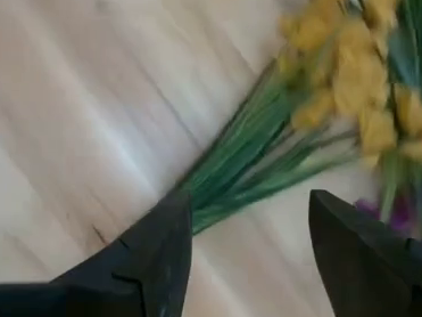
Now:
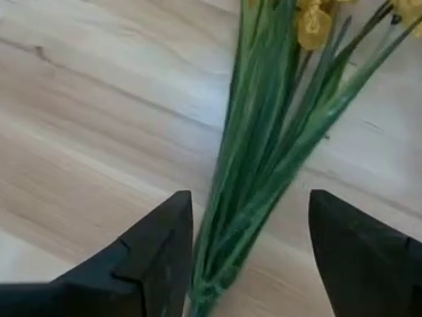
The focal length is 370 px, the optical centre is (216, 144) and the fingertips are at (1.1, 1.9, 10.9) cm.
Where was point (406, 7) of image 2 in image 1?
[366, 140]
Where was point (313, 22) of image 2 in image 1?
[317, 114]
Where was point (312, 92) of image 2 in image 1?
[285, 158]
